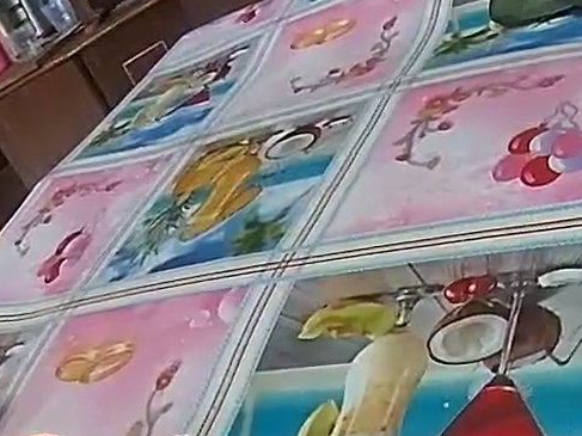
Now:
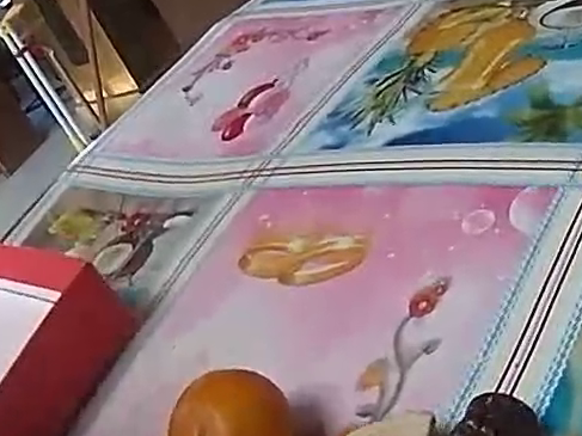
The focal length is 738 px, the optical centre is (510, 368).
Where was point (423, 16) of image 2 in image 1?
[188, 160]
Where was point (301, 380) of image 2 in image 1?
out of view
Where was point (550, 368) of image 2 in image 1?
[232, 407]
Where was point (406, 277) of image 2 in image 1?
[155, 365]
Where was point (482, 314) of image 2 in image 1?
[197, 381]
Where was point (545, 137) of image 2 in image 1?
[250, 250]
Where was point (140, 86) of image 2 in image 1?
out of view
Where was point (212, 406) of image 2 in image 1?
out of view
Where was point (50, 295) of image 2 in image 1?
out of view
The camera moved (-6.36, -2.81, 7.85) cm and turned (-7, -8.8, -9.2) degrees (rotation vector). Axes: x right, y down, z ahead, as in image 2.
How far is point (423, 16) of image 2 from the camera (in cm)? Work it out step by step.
Same point in image 1: (188, 160)
Lens distortion: too large to triangulate
Depth ≈ 32.7 cm
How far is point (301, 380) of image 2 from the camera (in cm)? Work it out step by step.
Same point in image 1: out of view, so can't triangulate
Depth ≈ 18.9 cm
